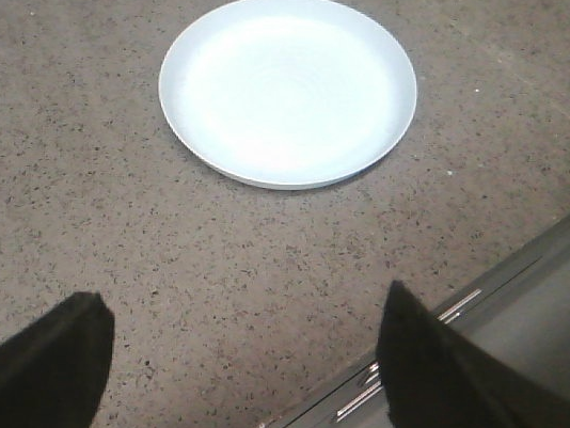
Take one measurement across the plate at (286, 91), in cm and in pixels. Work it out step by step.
Physical size ~ 18.2 cm
Edges: (159, 92), (416, 92)
Size in pixels = 416 - 159 = 257 px
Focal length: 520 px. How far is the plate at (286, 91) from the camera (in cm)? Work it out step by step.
Depth = focal length * physical size / size in pixels = 520 * 18.2 / 257 = 36.8 cm
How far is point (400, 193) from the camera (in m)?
0.349
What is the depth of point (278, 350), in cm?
29.6
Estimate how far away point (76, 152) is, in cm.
36.9
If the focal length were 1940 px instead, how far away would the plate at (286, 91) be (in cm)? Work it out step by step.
Depth = focal length * physical size / size in pixels = 1940 * 18.2 / 257 = 137.4 cm
